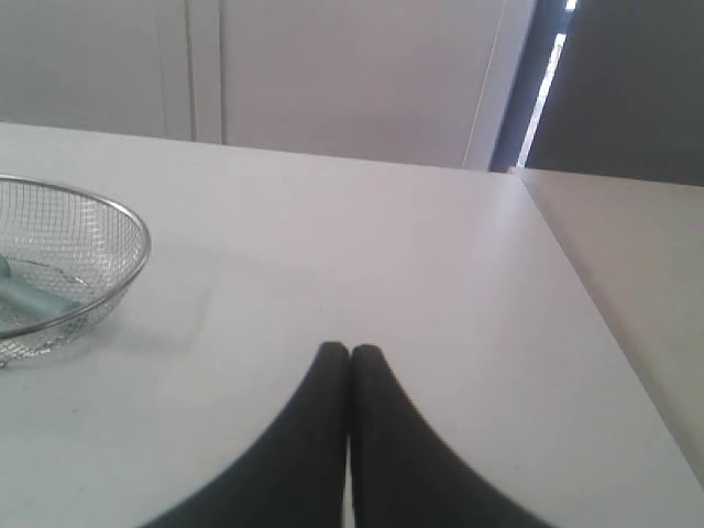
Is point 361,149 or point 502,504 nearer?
point 502,504

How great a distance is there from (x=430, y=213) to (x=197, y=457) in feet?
1.297

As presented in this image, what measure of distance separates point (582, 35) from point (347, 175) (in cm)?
43.6

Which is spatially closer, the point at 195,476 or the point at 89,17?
the point at 195,476

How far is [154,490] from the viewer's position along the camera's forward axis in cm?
32.8

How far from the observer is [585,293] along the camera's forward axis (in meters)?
0.537

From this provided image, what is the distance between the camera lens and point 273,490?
0.215 feet

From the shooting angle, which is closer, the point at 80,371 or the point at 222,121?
the point at 80,371

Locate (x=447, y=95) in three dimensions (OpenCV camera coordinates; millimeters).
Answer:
(158, -237, 889)

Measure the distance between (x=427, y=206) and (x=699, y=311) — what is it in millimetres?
301

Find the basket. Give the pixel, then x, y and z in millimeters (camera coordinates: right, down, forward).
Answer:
(103, 271), at (-220, 28, 487)

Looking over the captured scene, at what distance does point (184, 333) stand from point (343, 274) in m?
0.161

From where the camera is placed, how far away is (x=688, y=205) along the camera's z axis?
29.30 inches

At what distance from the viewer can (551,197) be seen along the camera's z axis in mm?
729

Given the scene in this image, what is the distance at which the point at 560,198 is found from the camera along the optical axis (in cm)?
73.2

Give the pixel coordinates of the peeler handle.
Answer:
(33,298)

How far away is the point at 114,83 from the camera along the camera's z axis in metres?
0.888

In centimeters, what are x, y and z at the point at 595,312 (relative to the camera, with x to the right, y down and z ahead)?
(22.9, 6.8, 51.0)

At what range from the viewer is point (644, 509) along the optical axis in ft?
1.123
